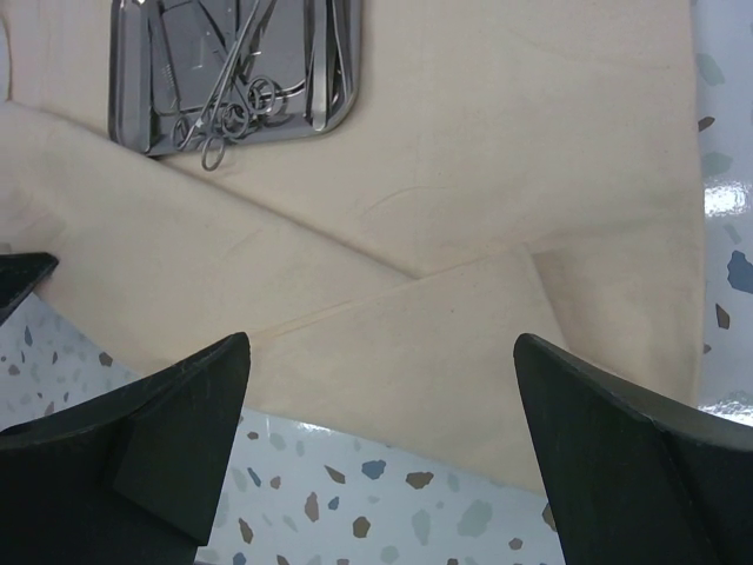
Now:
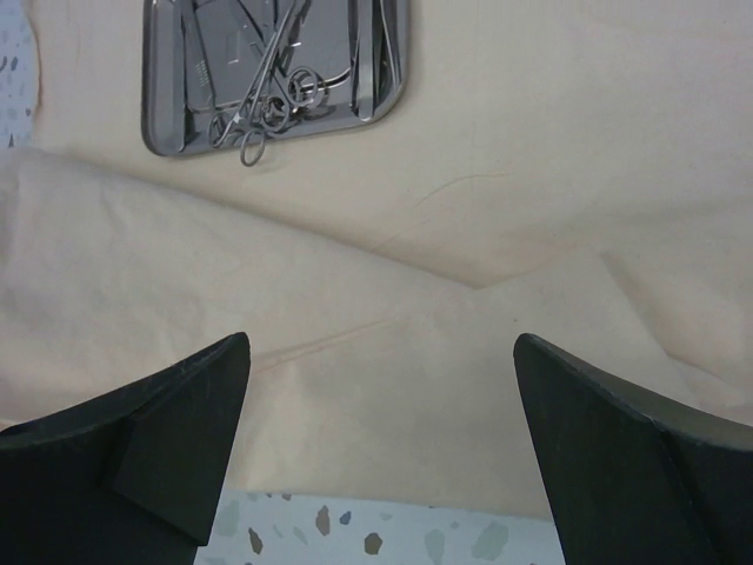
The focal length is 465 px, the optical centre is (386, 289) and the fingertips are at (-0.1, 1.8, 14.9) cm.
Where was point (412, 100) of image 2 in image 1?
[362, 113]
